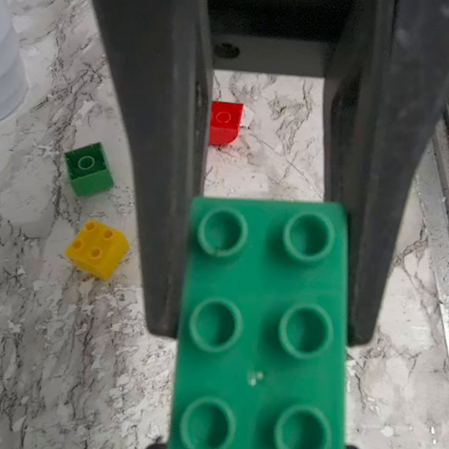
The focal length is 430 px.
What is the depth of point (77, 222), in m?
0.35
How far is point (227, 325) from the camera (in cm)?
7.8
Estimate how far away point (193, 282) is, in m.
0.08
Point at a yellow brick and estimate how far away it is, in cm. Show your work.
Position in the image: (98, 247)
Endpoints: (77, 235), (118, 262)
Span in the image = √((118 − 77)² + (262 − 235)²) = 49 px
Physical span ≈ 3.5 cm
Distance from the camera = focal length × physical span / span in the image = 430 × 3.5 / 49 = 30.7 cm
